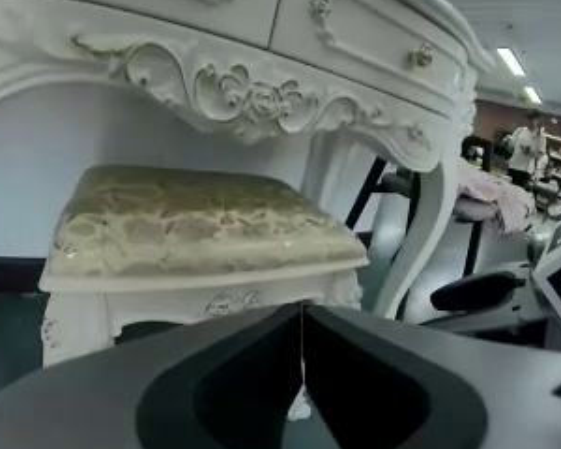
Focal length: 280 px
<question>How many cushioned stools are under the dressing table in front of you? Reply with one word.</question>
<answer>One</answer>
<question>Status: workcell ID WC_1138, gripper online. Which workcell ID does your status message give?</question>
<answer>The status message gives the workcell ID as WC_1138.</answer>
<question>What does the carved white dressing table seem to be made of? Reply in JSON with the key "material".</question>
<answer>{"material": "painted wood"}</answer>
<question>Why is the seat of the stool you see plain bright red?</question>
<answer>It isn't; it's patterned gold and cream.</answer>
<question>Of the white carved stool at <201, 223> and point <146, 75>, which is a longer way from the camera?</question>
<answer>the white carved stool at <201, 223></answer>
